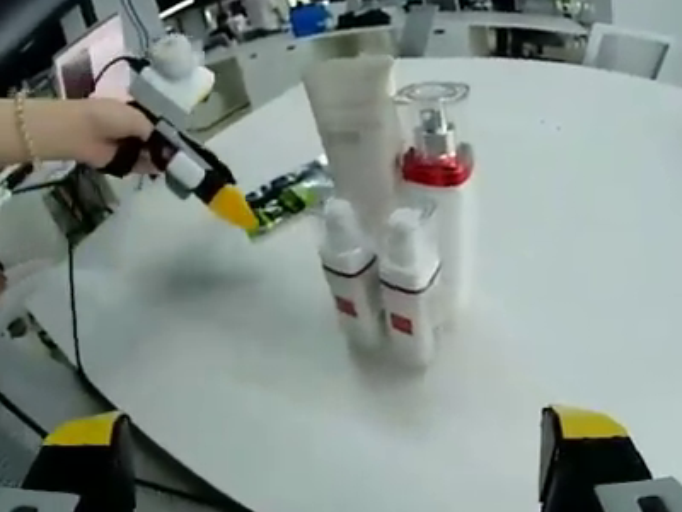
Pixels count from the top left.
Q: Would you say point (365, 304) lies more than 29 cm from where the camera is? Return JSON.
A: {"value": false}
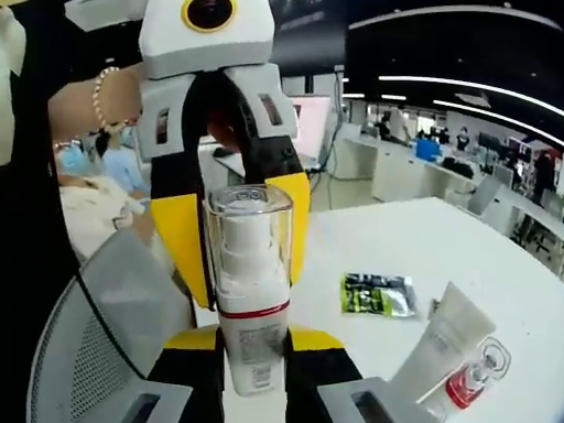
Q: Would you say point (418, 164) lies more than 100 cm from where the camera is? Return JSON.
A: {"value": true}
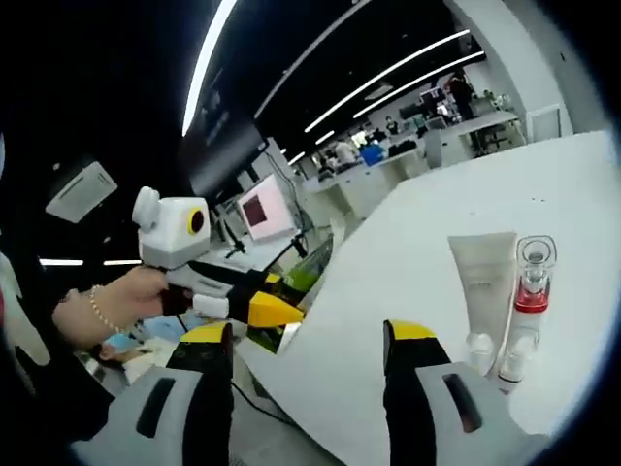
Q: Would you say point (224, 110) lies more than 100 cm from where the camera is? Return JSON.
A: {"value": false}
